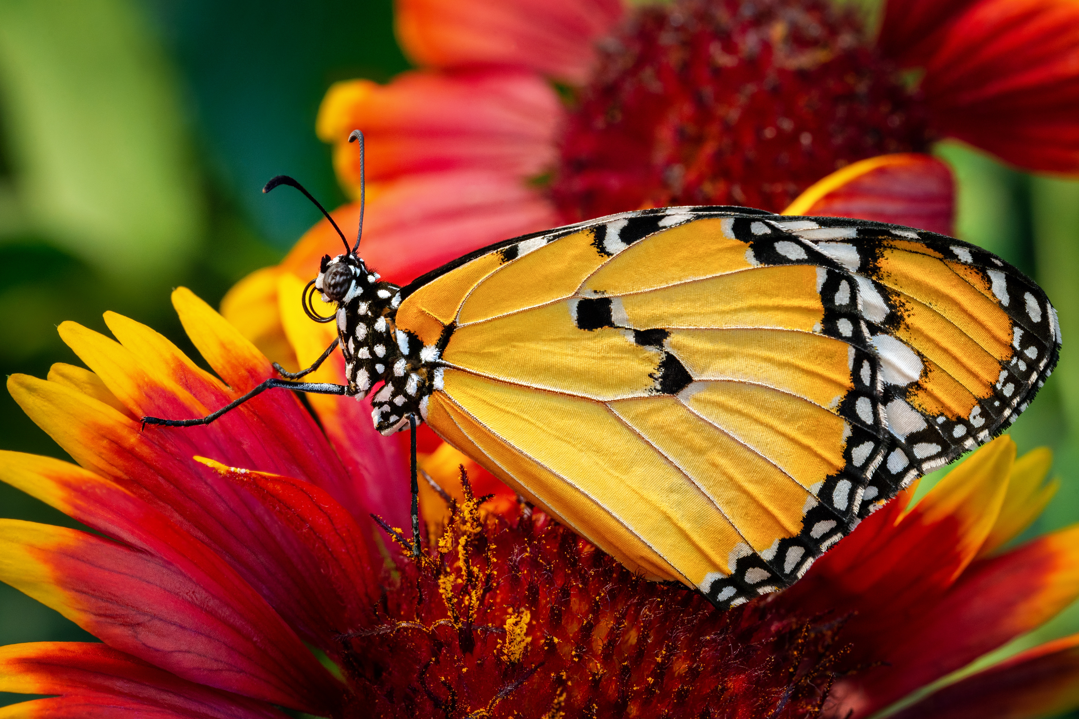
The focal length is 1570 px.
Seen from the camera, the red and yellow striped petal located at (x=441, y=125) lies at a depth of 12 centimeters.
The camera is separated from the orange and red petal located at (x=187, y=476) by 9 centimeters.
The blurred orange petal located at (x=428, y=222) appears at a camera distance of 12 centimeters.
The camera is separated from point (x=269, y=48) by 13 centimeters.
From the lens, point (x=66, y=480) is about 8 centimeters away.
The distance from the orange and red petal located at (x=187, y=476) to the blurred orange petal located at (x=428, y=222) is 4 centimeters.
